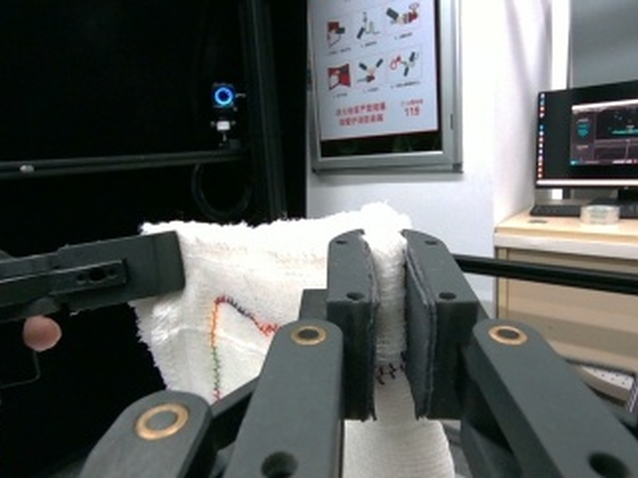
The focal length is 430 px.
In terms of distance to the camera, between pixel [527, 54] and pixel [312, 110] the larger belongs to pixel [312, 110].
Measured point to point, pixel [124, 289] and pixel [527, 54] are 1.62 m apart.
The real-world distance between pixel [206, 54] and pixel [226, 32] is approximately 0.12 m.
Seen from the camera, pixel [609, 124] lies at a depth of 1.39 m.
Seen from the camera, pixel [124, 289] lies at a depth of 0.16 m.
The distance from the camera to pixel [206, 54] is 1.47 m.
